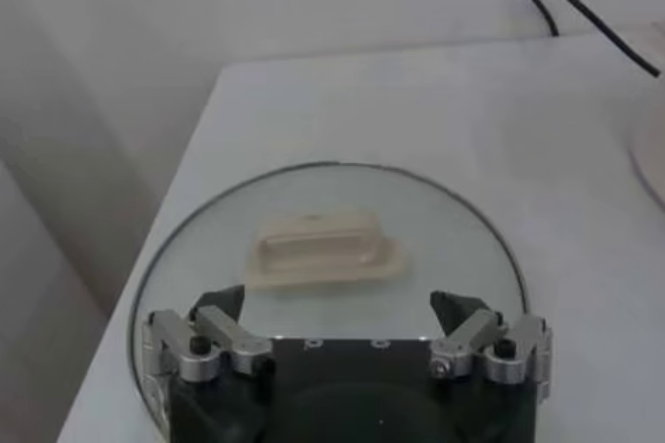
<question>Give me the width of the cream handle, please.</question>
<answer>4.7 centimetres</answer>
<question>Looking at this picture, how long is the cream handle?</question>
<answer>10.3 centimetres</answer>
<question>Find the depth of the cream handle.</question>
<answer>31.5 centimetres</answer>
